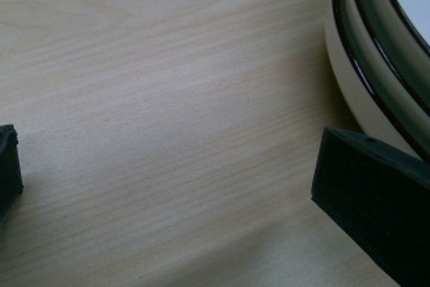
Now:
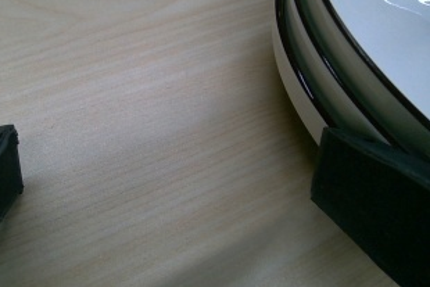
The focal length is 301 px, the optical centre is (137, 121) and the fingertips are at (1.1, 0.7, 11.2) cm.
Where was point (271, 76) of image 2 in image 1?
[321, 76]
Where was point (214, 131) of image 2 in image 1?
[263, 129]
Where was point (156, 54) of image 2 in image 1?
[203, 51]
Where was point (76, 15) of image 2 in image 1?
[125, 12]
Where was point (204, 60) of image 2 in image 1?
[253, 58]
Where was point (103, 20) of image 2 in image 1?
[151, 16]
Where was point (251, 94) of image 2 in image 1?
[300, 94]
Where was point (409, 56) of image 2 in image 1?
out of view
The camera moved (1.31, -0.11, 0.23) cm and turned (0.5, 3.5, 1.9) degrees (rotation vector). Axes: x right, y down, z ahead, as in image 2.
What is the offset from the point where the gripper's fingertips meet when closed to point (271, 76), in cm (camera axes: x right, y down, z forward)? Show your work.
Match in image 1: (321, 76)
Lens distortion: small
Corrected for the turn = (321, 76) rotated by (-0.5, -3.5, -1.9) degrees = (295, 75)
Disparity in x = 295 - 271 = 24 px
Pixels from centre = 295 - 137 = 158 px
Depth = (focal length * move right - pixels from centre * move ahead) / disparity = (301 * 1.31 - 158 * 0.23) / 24 = (394.31 - 36.34) / 24 = 357.97 / 24 = 14.9 cm
Right of the camera = (x - centre x) * depth / focal length = (271 - 137) * 14.9 / 301 = 6.6 cm
Down from the camera = (y - centre y) * depth / focal length = (76 - 121) * 14.9 / 301 = -2.2 cm
Offset = (right, down, depth) - fingertips = (6.6, -2.2, 14.9) - (1.1, 0.7, 11.2) = (5.5, -2.9, 3.7) cm
Between the fingers? no
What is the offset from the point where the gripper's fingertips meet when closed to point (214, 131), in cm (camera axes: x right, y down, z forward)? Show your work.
Match in image 1: (263, 129)
Lens distortion: small
Corrected for the turn = (263, 129) rotated by (-0.5, -3.5, -1.9) degrees = (242, 128)
Disparity in x = 242 - 214 = 28 px
Pixels from centre = 242 - 137 = 105 px
Depth = (focal length * move right - pixels from centre * move ahead) / disparity = (301 * 1.31 - 105 * 0.23) / 28 = (394.31 - 24.15) / 28 = 370.16 / 28 = 13.2 cm
Right of the camera = (x - centre x) * depth / focal length = (214 - 137) * 13.2 / 301 = 3.4 cm
Down from the camera = (y - centre y) * depth / focal length = (131 - 121) * 13.2 / 301 = 0.4 cm
Offset = (right, down, depth) - fingertips = (3.4, 0.4, 13.2) - (1.1, 0.7, 11.2) = (2.3, -0.3, 2.0) cm
Between the fingers? no
